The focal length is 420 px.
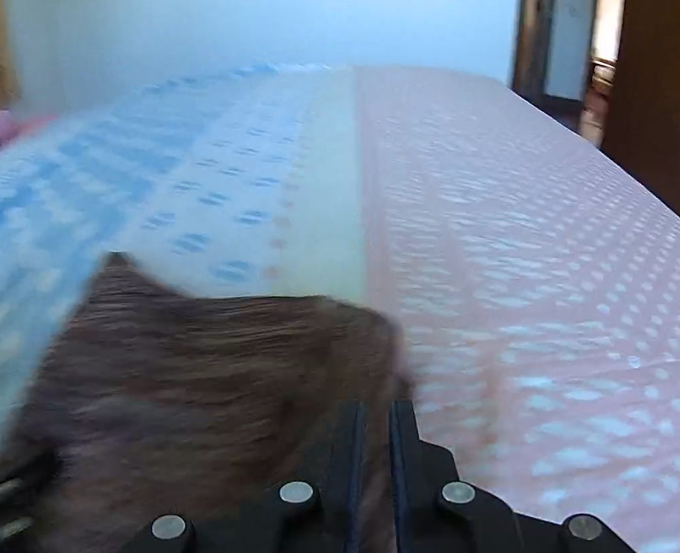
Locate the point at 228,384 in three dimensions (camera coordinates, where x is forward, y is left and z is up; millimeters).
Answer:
(173, 50, -47)

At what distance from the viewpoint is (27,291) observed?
28.5 centimetres

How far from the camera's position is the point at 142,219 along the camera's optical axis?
356 mm

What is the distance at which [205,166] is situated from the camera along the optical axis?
1.486 feet

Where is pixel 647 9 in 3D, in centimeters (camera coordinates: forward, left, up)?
(146.7, -166.2, 155.9)

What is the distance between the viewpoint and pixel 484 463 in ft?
0.519

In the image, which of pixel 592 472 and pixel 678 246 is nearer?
pixel 592 472

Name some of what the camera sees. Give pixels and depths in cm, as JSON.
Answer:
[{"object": "garment", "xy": [207, 380], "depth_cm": 17.6}]

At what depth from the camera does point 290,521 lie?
0.067 metres

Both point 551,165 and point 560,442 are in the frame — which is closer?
point 560,442

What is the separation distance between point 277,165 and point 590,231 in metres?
0.324

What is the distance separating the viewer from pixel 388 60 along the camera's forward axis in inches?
73.33

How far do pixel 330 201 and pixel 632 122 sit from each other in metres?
2.422

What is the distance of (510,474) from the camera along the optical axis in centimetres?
15.2

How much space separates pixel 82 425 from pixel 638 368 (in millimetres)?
302

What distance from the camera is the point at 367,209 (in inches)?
13.83

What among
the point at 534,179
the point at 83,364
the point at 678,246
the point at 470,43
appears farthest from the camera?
the point at 470,43

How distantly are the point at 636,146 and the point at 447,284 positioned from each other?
239.9cm
